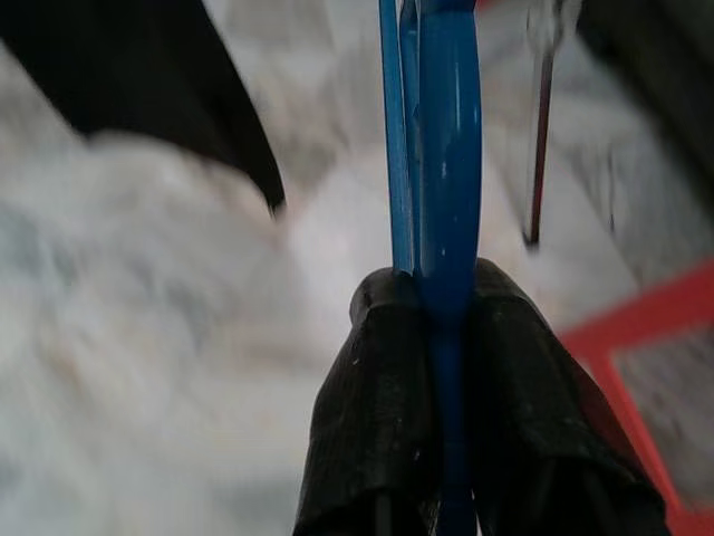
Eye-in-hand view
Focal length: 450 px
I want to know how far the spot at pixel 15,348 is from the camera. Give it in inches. 30.6
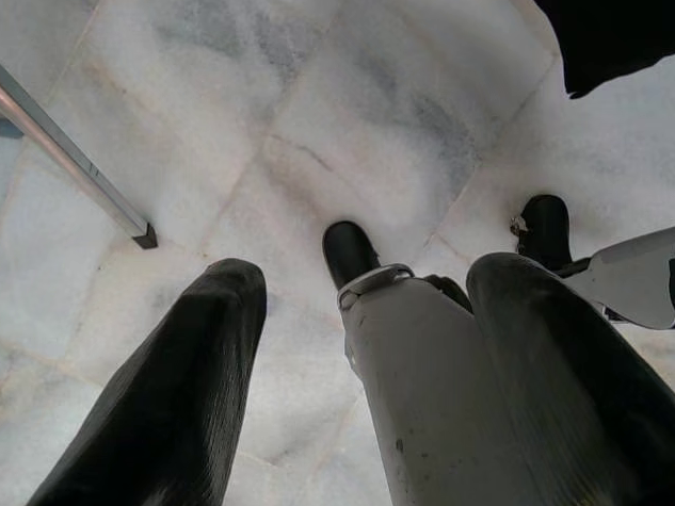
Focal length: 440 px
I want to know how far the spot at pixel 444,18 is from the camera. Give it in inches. 23.4
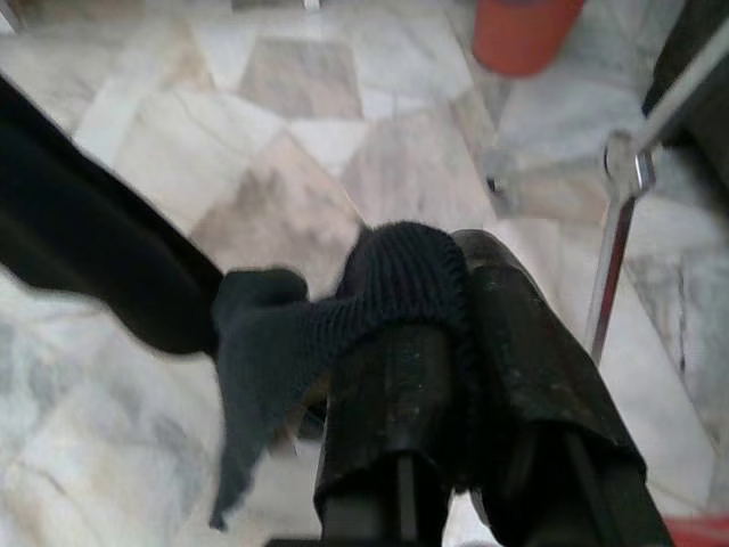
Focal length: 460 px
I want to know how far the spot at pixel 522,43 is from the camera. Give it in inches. 38.1
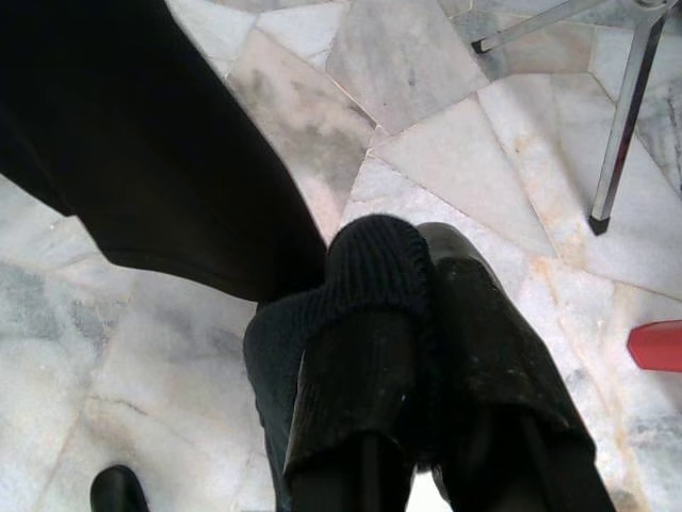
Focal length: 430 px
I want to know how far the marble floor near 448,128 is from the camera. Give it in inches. 31.9
